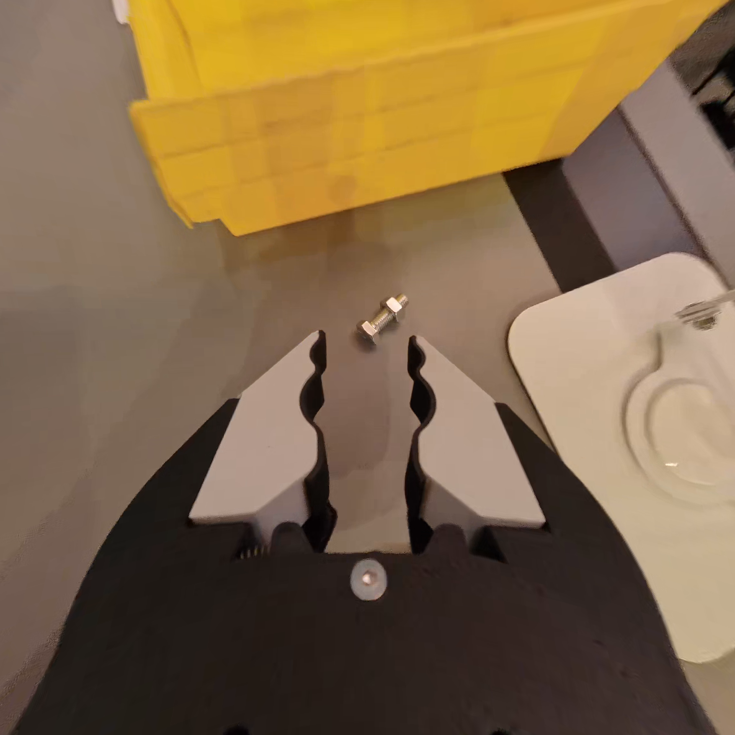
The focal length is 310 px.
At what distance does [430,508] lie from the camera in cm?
7.1

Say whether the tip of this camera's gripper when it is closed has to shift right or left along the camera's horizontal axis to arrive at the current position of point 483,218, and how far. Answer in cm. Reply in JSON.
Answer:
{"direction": "right", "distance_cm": 8.6}

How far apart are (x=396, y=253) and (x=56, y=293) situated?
231 millimetres

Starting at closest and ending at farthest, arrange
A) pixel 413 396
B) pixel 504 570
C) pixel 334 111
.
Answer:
pixel 504 570 → pixel 413 396 → pixel 334 111

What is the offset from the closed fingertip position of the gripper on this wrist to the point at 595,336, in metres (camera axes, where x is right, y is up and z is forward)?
(0.156, 0.007, 0.059)

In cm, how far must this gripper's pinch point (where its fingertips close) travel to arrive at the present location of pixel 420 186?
13.9

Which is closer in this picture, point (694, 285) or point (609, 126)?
point (694, 285)

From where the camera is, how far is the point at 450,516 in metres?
0.07

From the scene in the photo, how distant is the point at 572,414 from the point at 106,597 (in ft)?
0.76

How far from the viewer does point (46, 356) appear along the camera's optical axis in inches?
7.78

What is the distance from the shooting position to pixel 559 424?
0.20 meters

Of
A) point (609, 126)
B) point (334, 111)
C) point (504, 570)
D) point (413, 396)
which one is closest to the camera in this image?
point (504, 570)

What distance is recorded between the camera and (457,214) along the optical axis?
231 millimetres

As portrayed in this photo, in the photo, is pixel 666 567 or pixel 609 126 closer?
pixel 666 567

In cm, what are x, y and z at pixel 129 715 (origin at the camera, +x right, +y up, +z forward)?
(-2.9, -4.2, 3.7)

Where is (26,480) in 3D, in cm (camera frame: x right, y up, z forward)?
(-20.3, -6.7, 18.4)

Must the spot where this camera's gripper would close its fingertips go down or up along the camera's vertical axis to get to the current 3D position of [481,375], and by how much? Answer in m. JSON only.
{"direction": "down", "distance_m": 0.020}

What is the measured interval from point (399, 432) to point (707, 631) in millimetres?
210

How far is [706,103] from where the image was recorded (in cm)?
153.6

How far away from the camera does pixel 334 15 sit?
0.26 m

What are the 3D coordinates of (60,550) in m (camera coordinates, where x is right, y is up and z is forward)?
(-0.177, -0.106, 0.178)

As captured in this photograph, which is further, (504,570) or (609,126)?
(609,126)

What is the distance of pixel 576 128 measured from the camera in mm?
207

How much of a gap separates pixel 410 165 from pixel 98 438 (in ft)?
0.85

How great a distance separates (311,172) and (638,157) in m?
0.27

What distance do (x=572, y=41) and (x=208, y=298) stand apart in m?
0.24

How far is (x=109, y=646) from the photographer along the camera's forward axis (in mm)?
45
